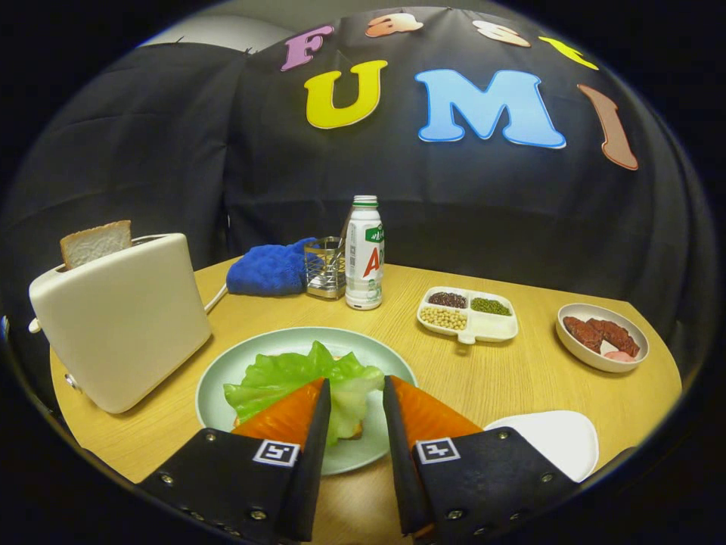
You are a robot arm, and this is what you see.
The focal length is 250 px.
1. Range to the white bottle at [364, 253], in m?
About 0.379 m from the camera.
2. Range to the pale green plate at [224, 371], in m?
About 0.196 m from the camera.
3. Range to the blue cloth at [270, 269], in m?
About 0.431 m from the camera.
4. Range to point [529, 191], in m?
About 0.432 m from the camera.
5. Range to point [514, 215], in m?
About 0.469 m from the camera.
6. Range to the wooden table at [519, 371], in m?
About 0.234 m from the camera.
